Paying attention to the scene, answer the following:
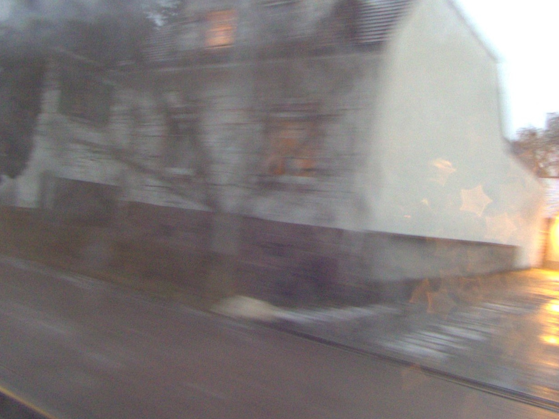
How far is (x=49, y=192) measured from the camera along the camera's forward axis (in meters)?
17.9

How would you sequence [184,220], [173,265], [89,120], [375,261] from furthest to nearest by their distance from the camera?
[184,220], [375,261], [89,120], [173,265]

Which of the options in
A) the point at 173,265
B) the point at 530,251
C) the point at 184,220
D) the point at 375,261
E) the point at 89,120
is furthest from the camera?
the point at 530,251

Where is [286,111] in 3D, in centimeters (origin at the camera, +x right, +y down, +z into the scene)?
(10, -128, 607)

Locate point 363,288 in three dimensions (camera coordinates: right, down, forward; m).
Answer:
(1.64, 1.47, 8.51)

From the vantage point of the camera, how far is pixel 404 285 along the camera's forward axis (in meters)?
9.65

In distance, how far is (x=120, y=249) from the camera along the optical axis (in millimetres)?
6947

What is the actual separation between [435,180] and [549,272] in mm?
14679

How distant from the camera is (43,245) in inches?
323

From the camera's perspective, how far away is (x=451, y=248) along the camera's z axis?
12.1 m

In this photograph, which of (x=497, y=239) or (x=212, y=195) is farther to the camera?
(x=497, y=239)

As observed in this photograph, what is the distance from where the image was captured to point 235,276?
234 inches

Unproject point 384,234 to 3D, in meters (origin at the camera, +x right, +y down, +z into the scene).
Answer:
(2.18, 0.50, 9.10)

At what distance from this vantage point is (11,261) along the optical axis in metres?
7.94

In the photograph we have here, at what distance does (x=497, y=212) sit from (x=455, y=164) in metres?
4.73

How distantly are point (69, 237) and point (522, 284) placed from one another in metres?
12.5

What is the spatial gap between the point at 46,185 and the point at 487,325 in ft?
46.2

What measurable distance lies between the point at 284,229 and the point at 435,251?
4169mm

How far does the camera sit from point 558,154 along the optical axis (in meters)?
55.2

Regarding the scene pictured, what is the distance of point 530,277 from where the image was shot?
54.2 feet

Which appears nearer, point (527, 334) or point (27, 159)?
point (527, 334)

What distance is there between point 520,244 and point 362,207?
13522mm

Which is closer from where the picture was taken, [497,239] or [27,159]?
[27,159]
